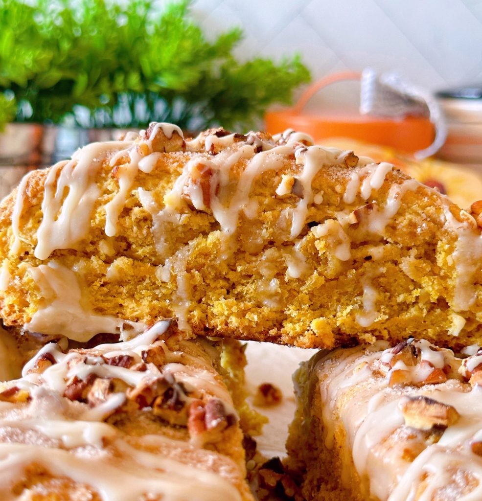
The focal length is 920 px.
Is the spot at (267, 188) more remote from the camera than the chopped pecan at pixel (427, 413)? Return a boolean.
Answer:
True
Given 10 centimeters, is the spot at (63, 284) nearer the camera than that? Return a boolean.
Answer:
False
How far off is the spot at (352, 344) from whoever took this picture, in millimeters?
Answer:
About 228 millimeters.
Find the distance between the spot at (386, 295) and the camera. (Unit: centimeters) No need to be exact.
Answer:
About 23 centimeters.
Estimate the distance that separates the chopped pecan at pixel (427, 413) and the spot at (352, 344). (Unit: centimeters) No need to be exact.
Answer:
About 4 centimeters.
